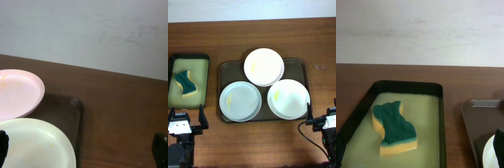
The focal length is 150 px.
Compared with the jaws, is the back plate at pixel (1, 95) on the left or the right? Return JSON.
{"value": "left"}
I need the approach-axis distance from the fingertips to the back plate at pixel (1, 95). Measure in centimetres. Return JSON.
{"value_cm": 25.9}
